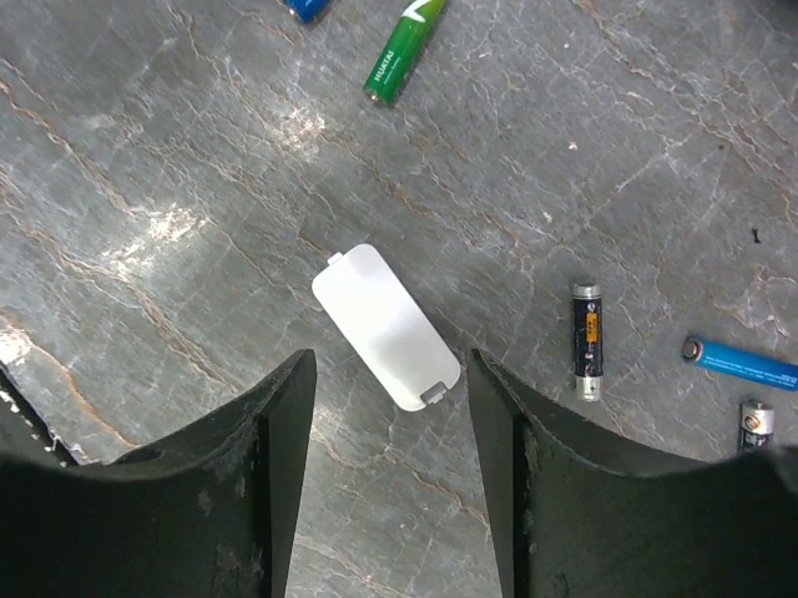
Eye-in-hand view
Prompt: How far left/right must the TCP travel to sit in line with the battery cover seen at (358,289) in millimeters? Digits only. Count right as positive.
Response: -11

Prompt: Please estimate how far the battery cover seen at (358,289) lies ahead of the gripper tips along its pointing axis. Use millimeters. Digits only.
Response: 33

